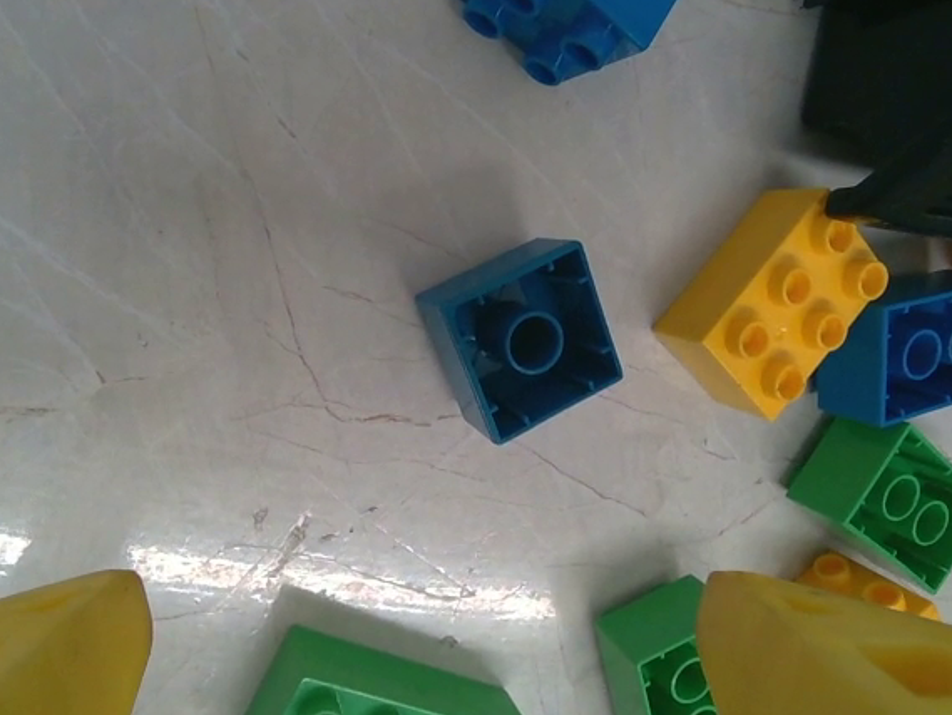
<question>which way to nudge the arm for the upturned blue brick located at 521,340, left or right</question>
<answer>Right.</answer>
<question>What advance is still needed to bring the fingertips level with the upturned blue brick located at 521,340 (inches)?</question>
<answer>2.4 in.</answer>
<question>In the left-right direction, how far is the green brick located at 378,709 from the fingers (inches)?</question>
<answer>0.4 in to the left.</answer>
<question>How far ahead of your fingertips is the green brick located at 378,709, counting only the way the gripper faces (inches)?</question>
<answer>1.1 in.</answer>
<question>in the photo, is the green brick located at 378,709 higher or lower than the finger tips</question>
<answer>Lower.</answer>
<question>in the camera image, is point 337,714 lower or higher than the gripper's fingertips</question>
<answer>Lower.</answer>
